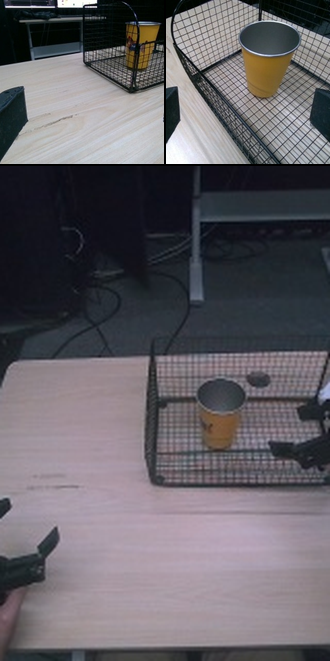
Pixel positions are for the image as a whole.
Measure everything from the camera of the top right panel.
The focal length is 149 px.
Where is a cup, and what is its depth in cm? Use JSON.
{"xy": [269, 58], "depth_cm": 18.5}
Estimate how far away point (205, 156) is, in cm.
22.9
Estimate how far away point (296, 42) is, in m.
0.211
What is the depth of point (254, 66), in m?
0.210
